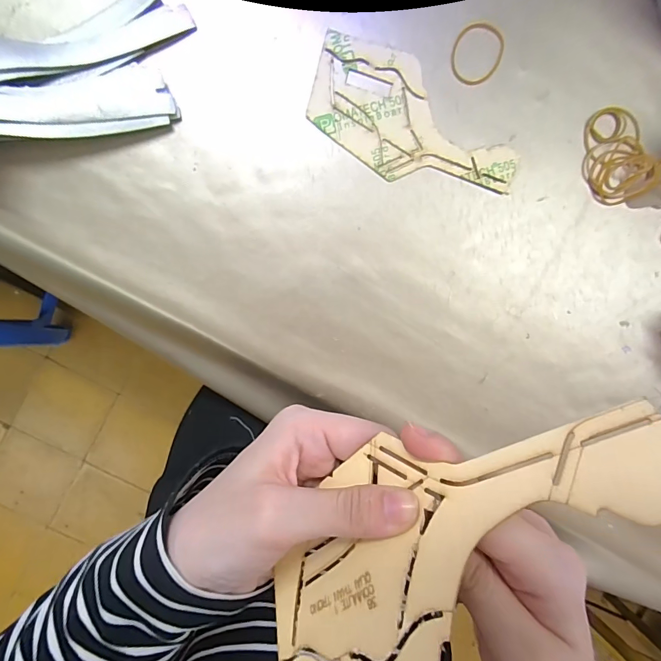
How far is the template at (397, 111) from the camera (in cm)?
30.5
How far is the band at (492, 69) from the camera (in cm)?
30.2
